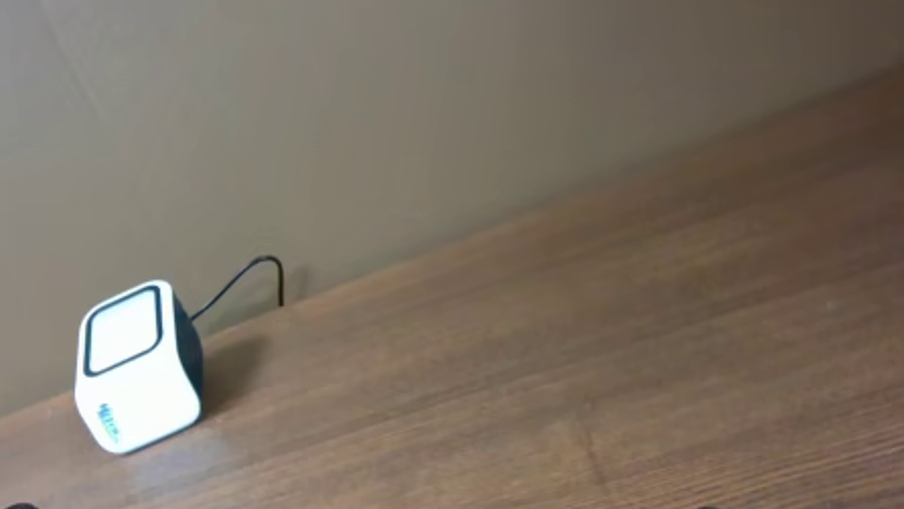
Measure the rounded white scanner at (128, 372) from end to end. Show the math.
True span ≈ 10.3 cm
Edges: (75, 399), (197, 338)
Span in the image = √((197 − 75)² + (399 − 338)²) = 136 px
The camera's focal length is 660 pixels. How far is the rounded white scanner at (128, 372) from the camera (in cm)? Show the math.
Distance = focal length × true span ÷ span in the image = 660 × 10.3 ÷ 136 = 50.0 cm
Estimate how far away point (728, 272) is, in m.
0.417
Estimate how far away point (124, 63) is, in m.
0.566
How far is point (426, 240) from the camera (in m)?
0.642
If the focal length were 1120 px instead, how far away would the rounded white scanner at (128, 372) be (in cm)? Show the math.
Distance = focal length × true span ÷ span in the image = 1120 × 10.3 ÷ 136 = 84.8 cm
